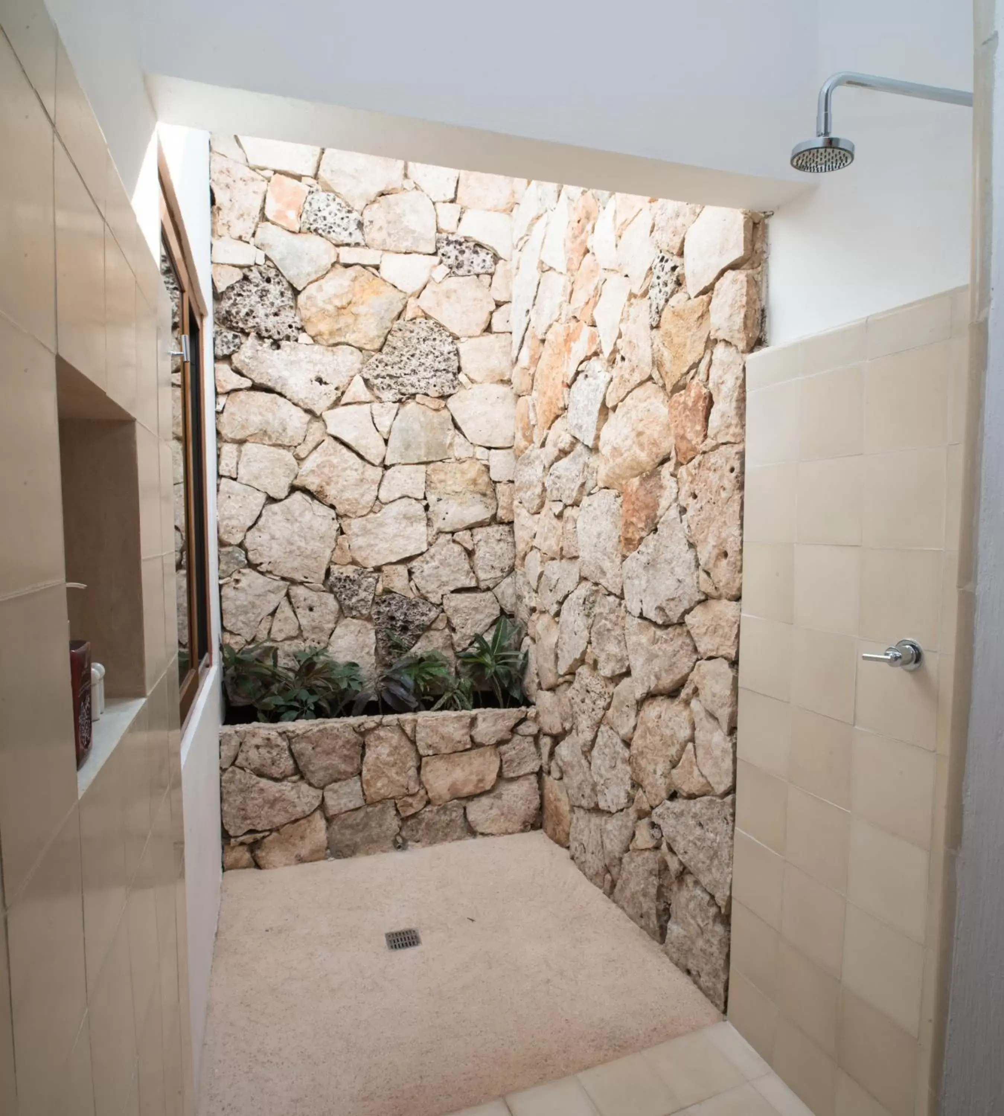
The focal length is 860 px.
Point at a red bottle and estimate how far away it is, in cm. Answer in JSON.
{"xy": [80, 695], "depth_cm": 114.3}
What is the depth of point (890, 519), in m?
1.71
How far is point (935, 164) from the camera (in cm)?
162.3
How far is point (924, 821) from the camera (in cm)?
164.3
